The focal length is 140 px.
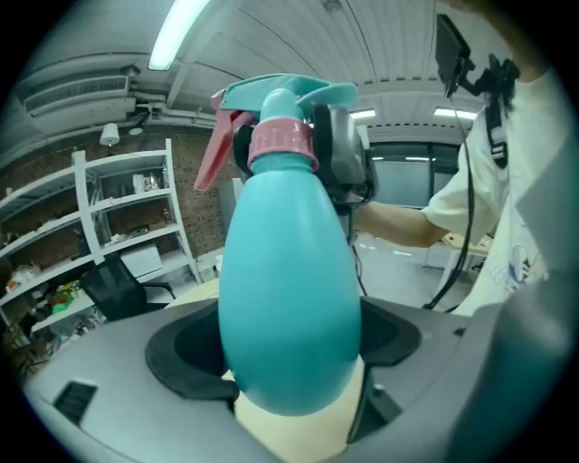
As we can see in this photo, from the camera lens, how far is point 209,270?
1.657 meters

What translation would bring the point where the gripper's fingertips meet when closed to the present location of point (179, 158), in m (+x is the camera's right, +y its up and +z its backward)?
(-1.699, 1.183, -1.537)

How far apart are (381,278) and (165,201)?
3.449m

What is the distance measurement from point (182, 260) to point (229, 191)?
1202 mm

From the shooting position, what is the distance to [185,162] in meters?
1.729

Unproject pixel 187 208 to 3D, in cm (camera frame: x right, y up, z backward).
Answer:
(-162.4, 36.6, -190.5)

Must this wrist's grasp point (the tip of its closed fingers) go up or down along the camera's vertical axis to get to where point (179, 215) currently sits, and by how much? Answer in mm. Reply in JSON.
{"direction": "up", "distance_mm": 224}

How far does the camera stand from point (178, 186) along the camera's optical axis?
1.733 meters

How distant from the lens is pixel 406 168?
307.4cm

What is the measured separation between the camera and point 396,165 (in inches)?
128.15

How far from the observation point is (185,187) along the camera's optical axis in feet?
5.995

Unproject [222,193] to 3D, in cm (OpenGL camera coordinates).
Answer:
(-113.8, 65.5, -217.4)

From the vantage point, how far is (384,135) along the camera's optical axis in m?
3.209

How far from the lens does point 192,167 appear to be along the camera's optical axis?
6.040ft

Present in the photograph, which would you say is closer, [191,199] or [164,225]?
[164,225]

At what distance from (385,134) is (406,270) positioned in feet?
13.036

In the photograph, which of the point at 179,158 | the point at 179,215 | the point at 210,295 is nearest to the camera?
the point at 210,295

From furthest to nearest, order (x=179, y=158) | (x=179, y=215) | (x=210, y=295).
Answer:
(x=179, y=158)
(x=179, y=215)
(x=210, y=295)

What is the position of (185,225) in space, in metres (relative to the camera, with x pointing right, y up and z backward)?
(-1.662, 0.088, -1.918)

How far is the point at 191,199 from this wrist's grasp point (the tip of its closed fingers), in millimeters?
2485

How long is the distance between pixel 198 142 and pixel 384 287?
368.2cm

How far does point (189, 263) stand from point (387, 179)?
17.005ft

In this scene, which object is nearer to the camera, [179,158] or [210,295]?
[210,295]

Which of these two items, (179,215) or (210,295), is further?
(179,215)

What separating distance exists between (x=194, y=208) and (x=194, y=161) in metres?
0.785

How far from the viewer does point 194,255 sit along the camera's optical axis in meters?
2.079
